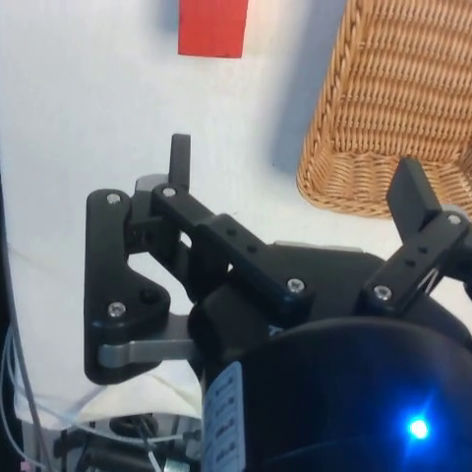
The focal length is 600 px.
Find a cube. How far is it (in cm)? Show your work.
Position in the image: (212, 28)
Edges: (178, 28), (244, 29)
Size in pixels = √((244 − 178)² + (29 − 28)²) = 66 px
Physical size ≈ 4.9 cm
Distance = focal length × physical size ÷ size in pixels = 600 × 4.9 ÷ 66 = 44.5 cm
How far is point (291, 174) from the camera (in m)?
0.590
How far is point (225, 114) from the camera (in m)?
0.546
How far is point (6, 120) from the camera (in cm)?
55.1
